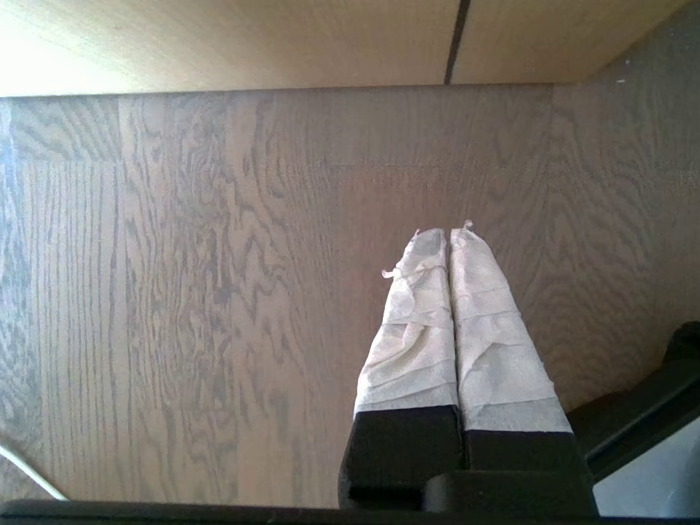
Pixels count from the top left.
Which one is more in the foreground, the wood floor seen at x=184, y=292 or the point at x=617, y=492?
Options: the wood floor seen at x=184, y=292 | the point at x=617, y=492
the point at x=617, y=492
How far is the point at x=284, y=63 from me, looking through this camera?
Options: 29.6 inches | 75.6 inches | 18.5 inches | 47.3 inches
18.5 inches
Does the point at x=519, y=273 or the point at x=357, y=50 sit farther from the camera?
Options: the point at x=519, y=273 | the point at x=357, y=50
the point at x=519, y=273
